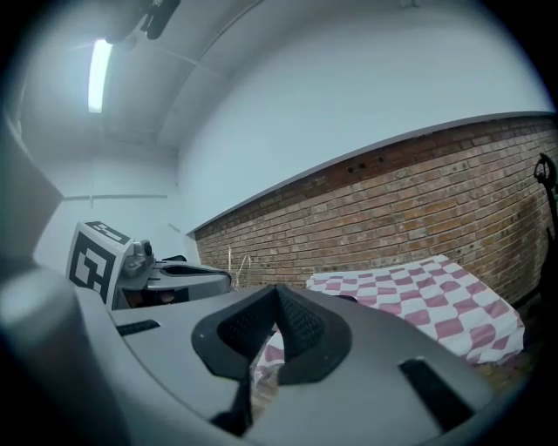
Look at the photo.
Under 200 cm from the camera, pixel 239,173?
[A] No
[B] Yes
B
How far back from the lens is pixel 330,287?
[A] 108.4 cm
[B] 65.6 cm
B
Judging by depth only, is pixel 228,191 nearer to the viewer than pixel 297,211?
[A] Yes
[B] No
B
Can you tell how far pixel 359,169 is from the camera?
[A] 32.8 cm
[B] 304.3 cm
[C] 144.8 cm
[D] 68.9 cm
D
